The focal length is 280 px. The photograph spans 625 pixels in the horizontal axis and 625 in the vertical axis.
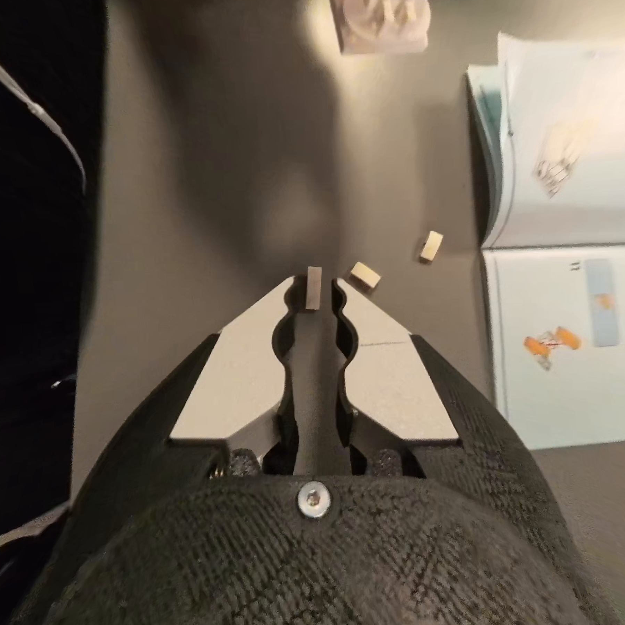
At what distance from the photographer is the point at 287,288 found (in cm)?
12.2

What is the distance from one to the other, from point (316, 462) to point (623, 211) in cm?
23.7

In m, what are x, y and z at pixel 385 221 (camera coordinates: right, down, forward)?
(0.046, -0.058, 0.173)

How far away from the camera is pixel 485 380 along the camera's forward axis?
17.4cm

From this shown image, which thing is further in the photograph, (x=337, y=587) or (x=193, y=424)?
(x=193, y=424)

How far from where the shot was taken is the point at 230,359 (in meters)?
0.086

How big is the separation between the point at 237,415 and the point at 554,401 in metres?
0.202

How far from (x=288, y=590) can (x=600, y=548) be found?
0.249 meters

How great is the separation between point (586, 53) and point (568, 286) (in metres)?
0.137

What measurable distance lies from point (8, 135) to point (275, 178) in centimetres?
11.5

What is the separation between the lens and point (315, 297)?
0.167 m

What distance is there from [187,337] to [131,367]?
3.5 cm

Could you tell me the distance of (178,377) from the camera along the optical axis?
3.18 inches

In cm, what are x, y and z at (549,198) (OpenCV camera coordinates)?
(13.7, -6.6, 15.7)

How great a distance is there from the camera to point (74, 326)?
158 mm

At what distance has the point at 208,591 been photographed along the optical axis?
0.137 feet

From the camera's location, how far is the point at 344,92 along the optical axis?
17.3cm

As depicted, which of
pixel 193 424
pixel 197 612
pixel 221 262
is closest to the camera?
pixel 197 612

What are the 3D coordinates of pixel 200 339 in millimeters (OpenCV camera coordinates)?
(-65, 15, 163)

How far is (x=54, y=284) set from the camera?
142mm

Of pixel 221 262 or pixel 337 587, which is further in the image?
pixel 221 262

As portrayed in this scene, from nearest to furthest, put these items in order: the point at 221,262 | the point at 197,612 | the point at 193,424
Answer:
the point at 197,612
the point at 193,424
the point at 221,262

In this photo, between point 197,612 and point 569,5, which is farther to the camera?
point 569,5
